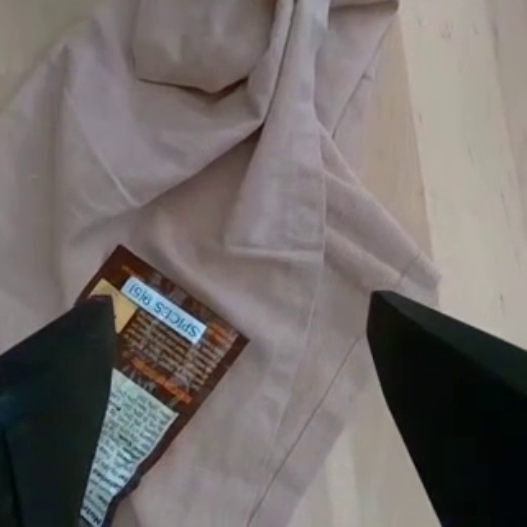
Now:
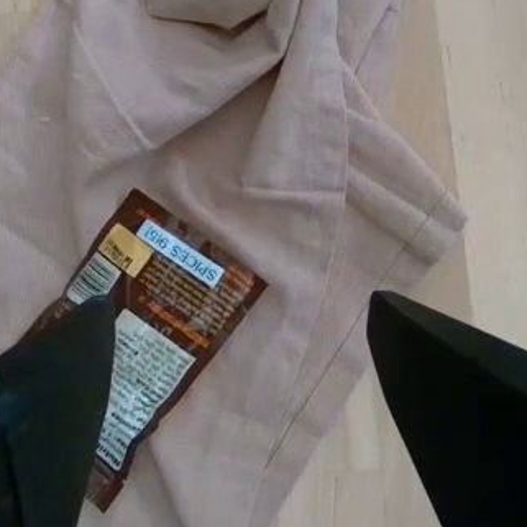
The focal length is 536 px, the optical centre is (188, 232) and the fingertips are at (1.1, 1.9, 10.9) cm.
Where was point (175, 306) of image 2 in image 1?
[158, 362]
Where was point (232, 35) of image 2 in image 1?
[215, 99]
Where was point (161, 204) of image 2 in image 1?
[145, 260]
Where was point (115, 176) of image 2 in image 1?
[101, 233]
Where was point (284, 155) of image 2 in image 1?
[265, 214]
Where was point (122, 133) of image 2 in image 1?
[108, 192]
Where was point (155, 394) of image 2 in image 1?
[137, 451]
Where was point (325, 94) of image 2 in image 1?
[304, 157]
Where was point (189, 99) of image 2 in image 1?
[174, 159]
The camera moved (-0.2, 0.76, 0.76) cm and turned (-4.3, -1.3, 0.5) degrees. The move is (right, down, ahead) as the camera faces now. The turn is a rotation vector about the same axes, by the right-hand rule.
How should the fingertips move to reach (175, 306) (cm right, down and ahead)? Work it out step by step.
In image 1: (158, 362)
Lens distortion: small
With the camera's turn undone = (158, 362) rotated by (4.3, 1.3, -0.5) degrees = (171, 320)
Shift in y = 320 - 306 = 14 px
Pixels from centre = 320 - 232 = 88 px
Depth = (focal length * move down - pixels from centre * move ahead) / shift = (536 * 0.76 - 88 * 0.76) / 14 = (407.36 - 66.88) / 14 = 340.48 / 14 = 24.3 cm
Right of the camera = (x - centre x) * depth / focal length = (175 - 188) * 24.3 / 536 = -0.6 cm
Down from the camera = (y - centre y) * depth / focal length = (306 - 232) * 24.3 / 536 = 3.4 cm
Offset = (right, down, depth) - fingertips = (-0.6, 3.4, 24.3) - (1.1, 1.9, 10.9) = (-1.7, 1.5, 13.4) cm
Between the fingers? no
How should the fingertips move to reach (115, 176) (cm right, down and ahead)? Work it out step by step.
In image 1: (101, 233)
Lens distortion: small
With the camera's turn undone = (101, 233) rotated by (4.3, 1.3, -0.5) degrees = (113, 193)
Shift in y = 193 - 176 = 17 px
Pixels from centre = 193 - 232 = -39 px
Depth = (focal length * move down - pixels from centre * move ahead) / shift = (536 * 0.76 - (-39) * 0.76) / 17 = (407.36 - (-29.64)) / 17 = 437 / 17 = 25.7 cm
Right of the camera = (x - centre x) * depth / focal length = (115 - 188) * 25.7 / 536 = -3.5 cm
Down from the camera = (y - centre y) * depth / focal length = (176 - 232) * 25.7 / 536 = -2.7 cm
Offset = (right, down, depth) - fingertips = (-3.5, -2.7, 25.7) - (1.1, 1.9, 10.9) = (-4.6, -4.6, 14.8) cm
Between the fingers? no
